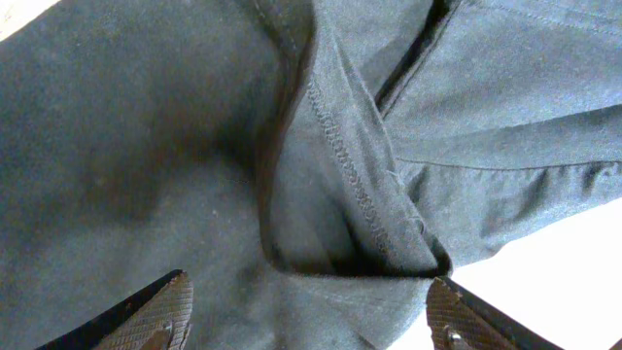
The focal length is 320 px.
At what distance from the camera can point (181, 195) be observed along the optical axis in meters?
0.15

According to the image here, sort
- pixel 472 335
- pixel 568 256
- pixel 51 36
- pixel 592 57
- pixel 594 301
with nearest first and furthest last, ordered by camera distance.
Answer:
pixel 472 335
pixel 51 36
pixel 592 57
pixel 568 256
pixel 594 301

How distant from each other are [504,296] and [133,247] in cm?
24.8

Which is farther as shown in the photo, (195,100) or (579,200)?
(579,200)

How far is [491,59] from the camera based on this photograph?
0.468ft

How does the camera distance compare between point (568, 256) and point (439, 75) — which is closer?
point (439, 75)

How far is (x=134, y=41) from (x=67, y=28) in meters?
0.02

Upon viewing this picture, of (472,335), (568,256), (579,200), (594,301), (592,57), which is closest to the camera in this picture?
(472,335)

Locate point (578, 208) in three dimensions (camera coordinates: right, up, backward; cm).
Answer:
(15.8, -2.0, -18.6)

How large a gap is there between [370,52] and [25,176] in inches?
6.17

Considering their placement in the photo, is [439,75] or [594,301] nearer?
[439,75]

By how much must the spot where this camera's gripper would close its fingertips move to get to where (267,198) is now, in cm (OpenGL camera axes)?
(-2.0, 2.3, -5.7)

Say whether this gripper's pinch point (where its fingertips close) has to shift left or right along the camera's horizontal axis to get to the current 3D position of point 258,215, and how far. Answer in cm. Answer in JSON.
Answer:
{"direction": "left", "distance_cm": 2.6}

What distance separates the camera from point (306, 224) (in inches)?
6.04

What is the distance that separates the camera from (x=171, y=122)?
0.14m

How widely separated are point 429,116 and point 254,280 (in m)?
0.12

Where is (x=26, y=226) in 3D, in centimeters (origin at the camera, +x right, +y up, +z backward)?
(-12.4, -2.2, -13.6)

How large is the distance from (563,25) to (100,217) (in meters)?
0.23

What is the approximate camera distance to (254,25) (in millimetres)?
137

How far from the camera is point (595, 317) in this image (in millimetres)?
270

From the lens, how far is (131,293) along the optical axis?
0.16 m

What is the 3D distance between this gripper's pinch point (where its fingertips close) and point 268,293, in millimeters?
88

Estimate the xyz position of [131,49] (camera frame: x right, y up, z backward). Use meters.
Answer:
(-0.074, 0.052, -0.128)

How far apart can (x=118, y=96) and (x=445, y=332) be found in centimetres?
14.7

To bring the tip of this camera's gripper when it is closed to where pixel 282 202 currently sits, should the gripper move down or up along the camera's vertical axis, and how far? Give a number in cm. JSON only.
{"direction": "up", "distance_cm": 2.1}

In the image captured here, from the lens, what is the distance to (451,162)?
169mm

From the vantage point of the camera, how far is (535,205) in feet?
0.59
